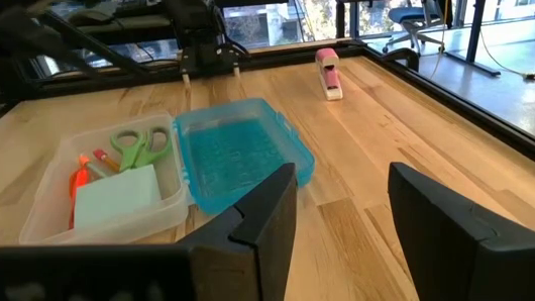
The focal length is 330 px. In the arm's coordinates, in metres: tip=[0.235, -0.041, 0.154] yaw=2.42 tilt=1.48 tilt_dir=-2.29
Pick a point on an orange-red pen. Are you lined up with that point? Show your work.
Orange-red pen: at (84, 175)
Going straight down, the gripper lands: below the picture
Error right in the picture ≈ -0.293 m
Error up in the picture ≈ 0.235 m
Picture right, in the arm's axes = (cos(yaw), sin(yaw)) = (cos(2.42), sin(2.42)) = (-0.751, 0.661)
Picture up, in the arm's axes = (-sin(yaw), cos(yaw)) = (-0.661, -0.751)
Move = error right × picture right + error up × picture up = -0.293 × (-0.751, 0.661) + 0.235 × (-0.661, -0.751) = (0.065, -0.370) m
Goal = tip + move = (0.235, -0.041) + (0.065, -0.370) = (0.300, -0.411) m
Length of the move = √(0.065² + (-0.370)²) = 0.376 m
Lined up (within 0.02 m)? 0.376 ≥ 0.02, so no
